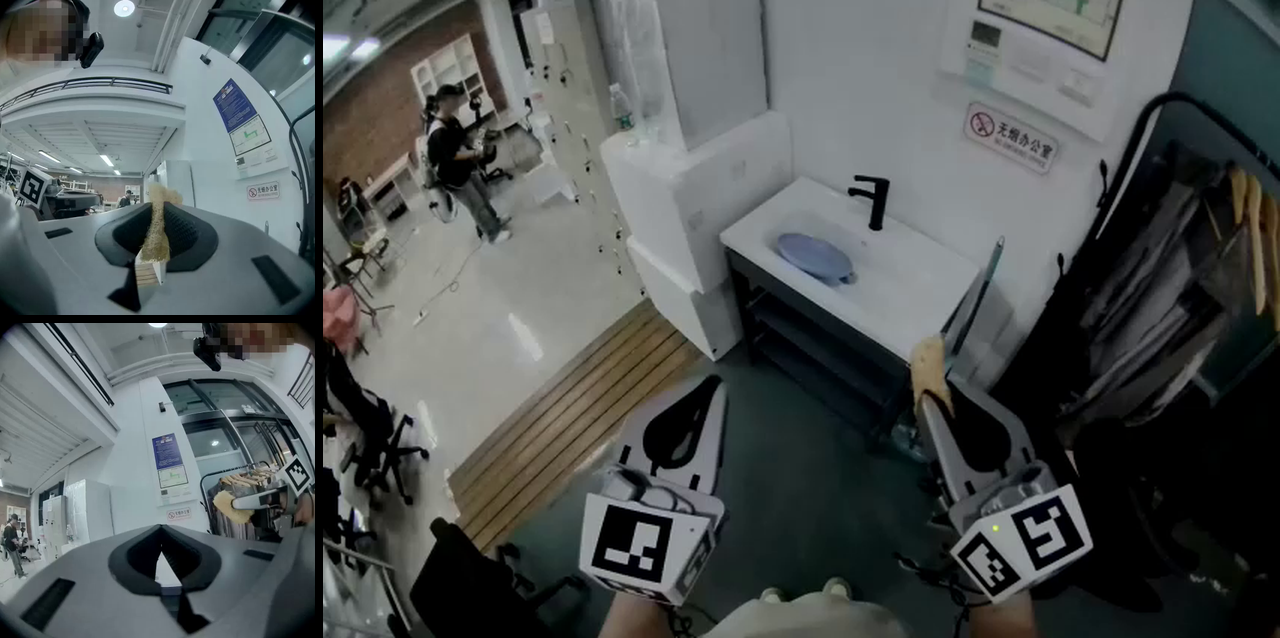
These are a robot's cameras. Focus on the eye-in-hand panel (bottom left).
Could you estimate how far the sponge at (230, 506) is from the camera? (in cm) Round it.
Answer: 18 cm
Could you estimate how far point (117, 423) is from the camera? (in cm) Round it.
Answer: 129 cm
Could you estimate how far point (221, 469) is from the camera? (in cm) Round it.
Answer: 122 cm
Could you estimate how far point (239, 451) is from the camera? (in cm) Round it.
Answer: 123 cm
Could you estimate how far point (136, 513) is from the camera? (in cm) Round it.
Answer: 101 cm
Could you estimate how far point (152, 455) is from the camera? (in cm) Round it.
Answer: 111 cm
